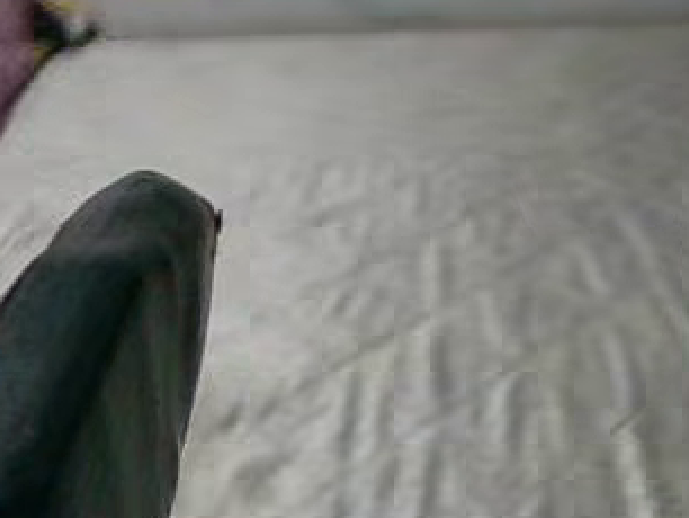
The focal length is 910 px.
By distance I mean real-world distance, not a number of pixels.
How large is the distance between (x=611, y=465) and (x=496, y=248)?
28.1cm

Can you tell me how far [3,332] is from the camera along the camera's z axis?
0.225ft

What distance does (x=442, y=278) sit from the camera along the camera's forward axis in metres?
0.84

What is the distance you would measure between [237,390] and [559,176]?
0.44 meters

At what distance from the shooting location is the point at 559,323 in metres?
0.77

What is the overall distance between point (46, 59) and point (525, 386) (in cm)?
98.9

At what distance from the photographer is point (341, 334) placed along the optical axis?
780 millimetres

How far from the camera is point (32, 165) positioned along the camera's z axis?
1106 millimetres

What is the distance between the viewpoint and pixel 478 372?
2.376 ft

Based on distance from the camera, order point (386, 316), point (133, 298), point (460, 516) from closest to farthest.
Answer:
point (133, 298) < point (460, 516) < point (386, 316)

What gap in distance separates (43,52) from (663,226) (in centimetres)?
95.6

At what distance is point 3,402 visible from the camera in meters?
0.06

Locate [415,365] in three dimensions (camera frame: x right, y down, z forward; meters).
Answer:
(0.056, 0.084, 0.738)

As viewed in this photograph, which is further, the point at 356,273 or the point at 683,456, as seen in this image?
the point at 356,273

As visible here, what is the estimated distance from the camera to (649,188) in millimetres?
939

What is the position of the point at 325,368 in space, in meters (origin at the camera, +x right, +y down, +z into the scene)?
(-0.015, 0.086, 0.745)

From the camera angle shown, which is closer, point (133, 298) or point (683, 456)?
point (133, 298)

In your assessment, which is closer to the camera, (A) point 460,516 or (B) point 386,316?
(A) point 460,516

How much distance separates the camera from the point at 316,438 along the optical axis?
0.68 m

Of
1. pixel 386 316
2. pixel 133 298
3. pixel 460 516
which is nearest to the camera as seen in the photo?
pixel 133 298

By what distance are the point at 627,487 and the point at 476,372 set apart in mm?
151

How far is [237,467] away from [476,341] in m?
0.22

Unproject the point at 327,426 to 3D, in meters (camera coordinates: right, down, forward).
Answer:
(-0.012, 0.122, 0.689)
